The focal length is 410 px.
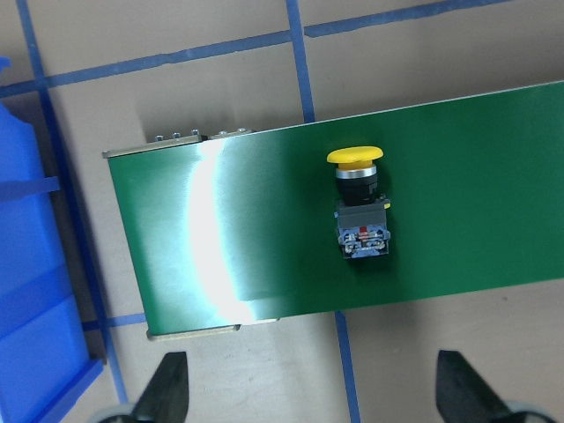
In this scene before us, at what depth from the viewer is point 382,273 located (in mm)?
326

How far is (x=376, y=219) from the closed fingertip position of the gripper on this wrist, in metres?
0.155

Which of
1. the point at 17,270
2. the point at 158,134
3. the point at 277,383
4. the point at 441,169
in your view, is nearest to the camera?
the point at 441,169

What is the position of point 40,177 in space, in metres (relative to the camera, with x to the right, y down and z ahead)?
(-0.227, -0.033, 0.379)

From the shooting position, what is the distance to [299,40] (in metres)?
0.361

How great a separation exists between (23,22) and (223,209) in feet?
0.851

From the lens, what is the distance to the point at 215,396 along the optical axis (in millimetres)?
431

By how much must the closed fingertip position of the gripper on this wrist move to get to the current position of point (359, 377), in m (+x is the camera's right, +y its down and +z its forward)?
(0.065, 0.111, 0.259)

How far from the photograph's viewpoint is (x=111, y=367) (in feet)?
1.413

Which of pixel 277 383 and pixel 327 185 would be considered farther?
pixel 277 383

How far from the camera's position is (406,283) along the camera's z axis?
0.326 meters

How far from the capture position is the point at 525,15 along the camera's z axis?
0.349 m

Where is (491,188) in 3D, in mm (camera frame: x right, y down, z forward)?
(157, -19, 311)

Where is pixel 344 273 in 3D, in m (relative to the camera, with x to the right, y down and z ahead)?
(0.048, 0.048, 0.327)

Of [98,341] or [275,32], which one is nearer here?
[275,32]

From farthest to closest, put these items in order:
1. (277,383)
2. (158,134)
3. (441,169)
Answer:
1. (277,383)
2. (158,134)
3. (441,169)

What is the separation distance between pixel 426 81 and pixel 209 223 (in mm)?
226

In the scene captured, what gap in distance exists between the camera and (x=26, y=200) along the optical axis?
1.176ft

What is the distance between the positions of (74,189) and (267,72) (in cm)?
21.7

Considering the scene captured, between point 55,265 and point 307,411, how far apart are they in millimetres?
292

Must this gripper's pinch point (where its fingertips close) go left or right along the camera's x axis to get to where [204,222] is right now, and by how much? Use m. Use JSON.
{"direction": "left", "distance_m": 0.076}

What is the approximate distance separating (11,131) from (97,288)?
16.7 centimetres

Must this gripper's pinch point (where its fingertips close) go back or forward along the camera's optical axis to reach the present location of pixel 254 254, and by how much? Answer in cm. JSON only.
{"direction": "forward", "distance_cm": 16.8}

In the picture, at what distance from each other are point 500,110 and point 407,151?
73 millimetres

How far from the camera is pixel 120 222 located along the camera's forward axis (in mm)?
401

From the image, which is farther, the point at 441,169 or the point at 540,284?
the point at 540,284

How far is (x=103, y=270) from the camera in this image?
16.18 inches
